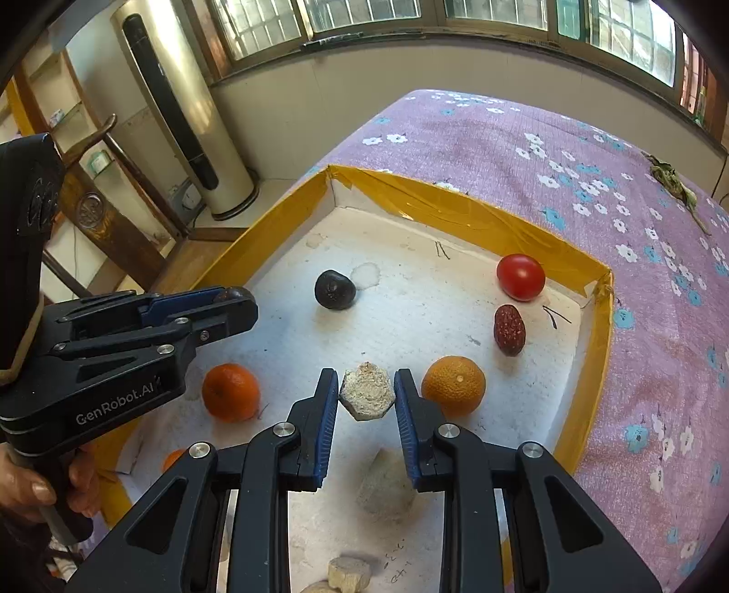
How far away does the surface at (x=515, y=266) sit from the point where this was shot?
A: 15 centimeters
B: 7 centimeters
A
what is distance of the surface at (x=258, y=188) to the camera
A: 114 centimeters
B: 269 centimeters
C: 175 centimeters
C
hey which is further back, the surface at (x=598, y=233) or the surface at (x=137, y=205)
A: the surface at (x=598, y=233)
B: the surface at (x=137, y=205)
B
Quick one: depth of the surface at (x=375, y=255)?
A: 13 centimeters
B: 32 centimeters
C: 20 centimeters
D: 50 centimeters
C
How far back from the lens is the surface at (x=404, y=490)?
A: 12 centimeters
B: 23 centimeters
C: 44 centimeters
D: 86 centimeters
A
